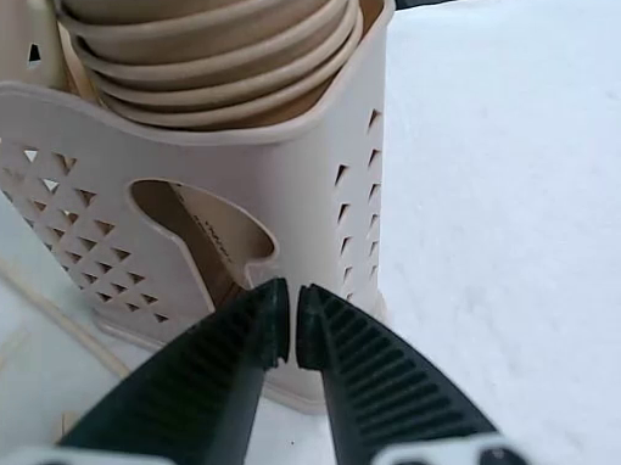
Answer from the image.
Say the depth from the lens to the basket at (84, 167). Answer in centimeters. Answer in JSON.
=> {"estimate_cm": 16.6}
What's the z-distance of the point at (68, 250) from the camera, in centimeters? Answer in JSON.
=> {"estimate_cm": 23.0}
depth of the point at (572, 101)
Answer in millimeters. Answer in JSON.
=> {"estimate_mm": 353}
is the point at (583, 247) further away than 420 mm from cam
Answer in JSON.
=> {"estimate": false}
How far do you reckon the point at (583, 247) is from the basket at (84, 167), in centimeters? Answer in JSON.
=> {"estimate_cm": 23.9}
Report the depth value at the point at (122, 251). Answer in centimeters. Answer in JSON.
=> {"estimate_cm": 21.0}
